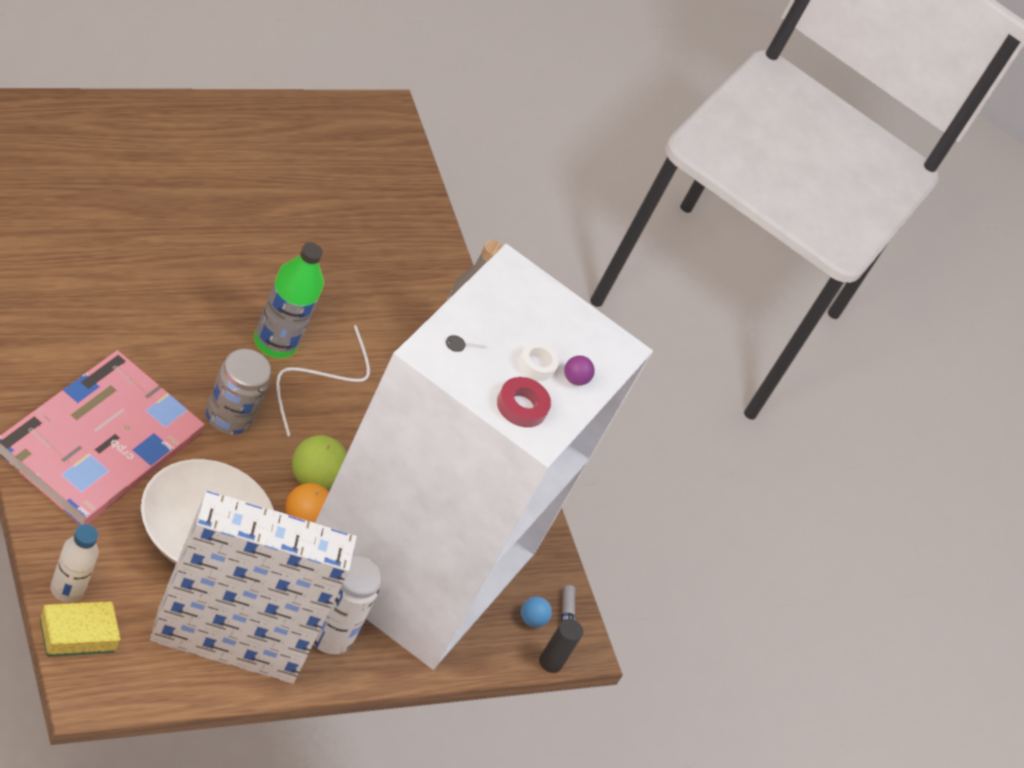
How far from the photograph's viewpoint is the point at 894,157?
497.9cm

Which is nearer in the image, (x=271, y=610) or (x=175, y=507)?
(x=271, y=610)

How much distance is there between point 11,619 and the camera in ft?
13.94

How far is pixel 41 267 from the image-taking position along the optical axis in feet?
12.25

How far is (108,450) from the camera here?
139.49 inches

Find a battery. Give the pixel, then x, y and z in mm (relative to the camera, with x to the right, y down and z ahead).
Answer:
(568,602), at (80, 310, 3646)

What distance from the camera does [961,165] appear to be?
5.76 m

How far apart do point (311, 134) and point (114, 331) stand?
55.4cm

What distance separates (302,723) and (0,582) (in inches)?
21.89

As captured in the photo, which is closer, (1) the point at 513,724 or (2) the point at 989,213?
(1) the point at 513,724

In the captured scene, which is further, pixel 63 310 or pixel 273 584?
pixel 63 310

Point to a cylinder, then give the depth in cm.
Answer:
[561,645], 353.2 cm

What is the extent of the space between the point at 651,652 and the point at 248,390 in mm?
1315

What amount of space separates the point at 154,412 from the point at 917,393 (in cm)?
212.9

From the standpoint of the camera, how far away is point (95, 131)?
154.82 inches

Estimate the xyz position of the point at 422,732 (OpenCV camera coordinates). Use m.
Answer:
(-0.152, 0.593, 4.374)

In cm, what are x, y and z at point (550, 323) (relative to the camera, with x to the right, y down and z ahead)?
(5.0, -7.8, 332.2)

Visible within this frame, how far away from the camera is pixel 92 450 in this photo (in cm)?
353.4

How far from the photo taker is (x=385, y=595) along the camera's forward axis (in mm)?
3486
